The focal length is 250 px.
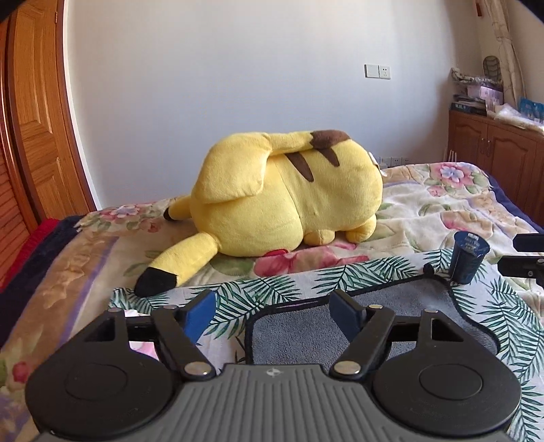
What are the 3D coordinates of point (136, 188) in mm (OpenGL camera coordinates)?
(-886, 304, -1426)

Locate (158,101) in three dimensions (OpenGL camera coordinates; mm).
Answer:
(-656, 754, -1171)

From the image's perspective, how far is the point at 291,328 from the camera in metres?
0.292

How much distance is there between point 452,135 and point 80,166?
247.3cm

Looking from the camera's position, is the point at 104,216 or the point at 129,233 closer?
the point at 129,233

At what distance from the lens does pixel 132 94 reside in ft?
3.676

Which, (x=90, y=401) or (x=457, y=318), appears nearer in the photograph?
(x=90, y=401)

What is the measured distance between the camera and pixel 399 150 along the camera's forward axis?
1.418 m

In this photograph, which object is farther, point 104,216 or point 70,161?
point 70,161

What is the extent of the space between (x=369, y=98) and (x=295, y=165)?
116.2cm

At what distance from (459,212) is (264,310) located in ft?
1.825

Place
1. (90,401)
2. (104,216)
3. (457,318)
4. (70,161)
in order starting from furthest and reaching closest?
(70,161) > (104,216) > (457,318) > (90,401)

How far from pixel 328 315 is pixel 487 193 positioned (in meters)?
0.722

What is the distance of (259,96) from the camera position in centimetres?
122.4

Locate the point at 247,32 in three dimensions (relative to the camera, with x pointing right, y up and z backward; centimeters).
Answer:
(-14.8, 108.5, -101.9)

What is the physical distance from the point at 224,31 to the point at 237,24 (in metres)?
0.076

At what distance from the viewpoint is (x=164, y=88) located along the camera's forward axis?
3.733 ft

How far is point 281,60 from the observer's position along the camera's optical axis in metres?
1.122

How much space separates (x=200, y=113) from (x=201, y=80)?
0.625 feet

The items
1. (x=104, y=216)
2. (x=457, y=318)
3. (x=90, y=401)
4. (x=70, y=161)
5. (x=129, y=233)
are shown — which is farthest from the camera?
(x=70, y=161)

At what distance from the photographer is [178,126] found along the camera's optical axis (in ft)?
4.154

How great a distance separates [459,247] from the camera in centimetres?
30.5

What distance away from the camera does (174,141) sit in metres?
1.309
